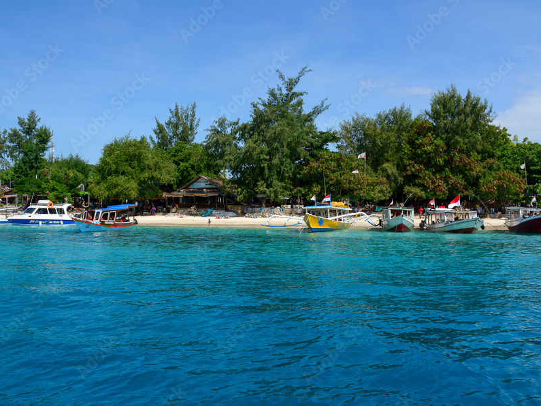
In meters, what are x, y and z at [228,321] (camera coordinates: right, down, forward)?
(-1.06, 3.06, 10.54)

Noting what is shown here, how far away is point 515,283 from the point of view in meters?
14.7

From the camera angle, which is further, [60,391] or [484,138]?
[484,138]

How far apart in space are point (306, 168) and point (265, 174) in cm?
469

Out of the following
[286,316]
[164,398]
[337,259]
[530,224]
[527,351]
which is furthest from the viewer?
[530,224]

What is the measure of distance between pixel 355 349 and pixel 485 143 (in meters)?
45.3

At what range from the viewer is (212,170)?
180 ft

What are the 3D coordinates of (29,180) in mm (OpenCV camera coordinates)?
(-32812, -3019, 57151)

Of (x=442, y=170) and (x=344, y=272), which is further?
(x=442, y=170)

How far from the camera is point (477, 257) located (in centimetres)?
2092

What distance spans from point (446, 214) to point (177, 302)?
2864cm

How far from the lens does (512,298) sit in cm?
1250

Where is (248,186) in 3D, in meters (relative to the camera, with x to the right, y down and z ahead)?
(-2.59, -1.87, 47.64)

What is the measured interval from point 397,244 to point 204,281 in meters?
15.0

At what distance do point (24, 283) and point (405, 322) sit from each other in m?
13.3

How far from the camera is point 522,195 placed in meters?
43.4

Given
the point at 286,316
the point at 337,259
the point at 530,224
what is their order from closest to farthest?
the point at 286,316, the point at 337,259, the point at 530,224

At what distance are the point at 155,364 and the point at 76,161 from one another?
73136 mm

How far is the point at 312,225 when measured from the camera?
113ft

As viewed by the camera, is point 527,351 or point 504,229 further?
point 504,229

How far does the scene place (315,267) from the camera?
18.4 m

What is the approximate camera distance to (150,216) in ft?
167

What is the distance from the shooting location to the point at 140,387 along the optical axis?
7.21 metres
